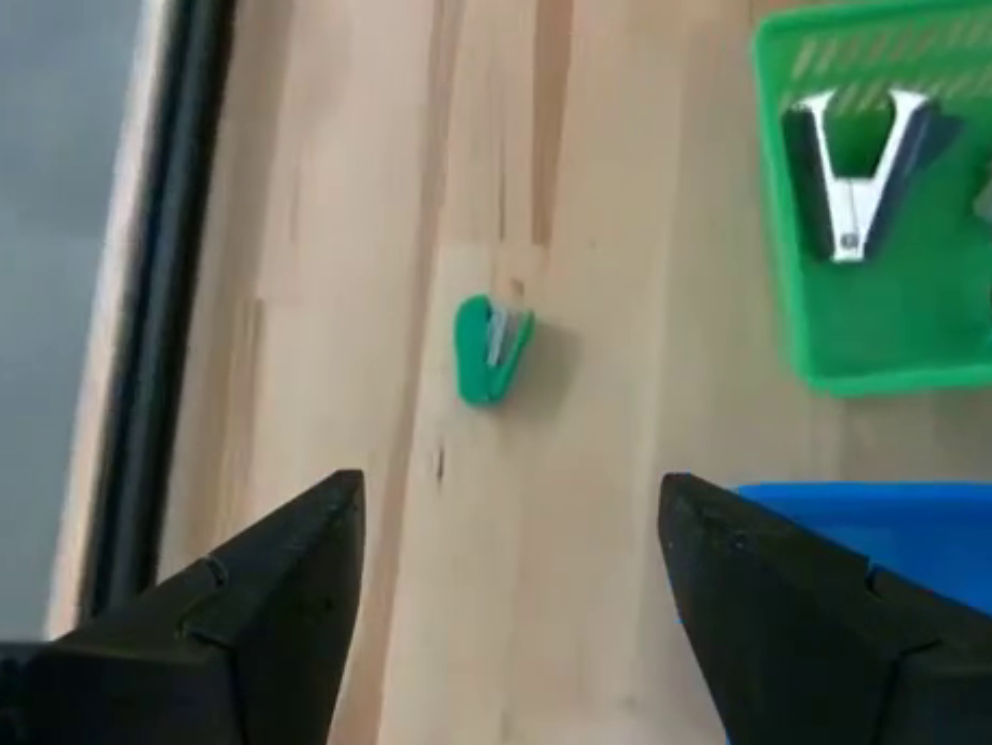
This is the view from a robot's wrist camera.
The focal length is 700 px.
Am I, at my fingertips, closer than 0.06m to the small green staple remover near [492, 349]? No
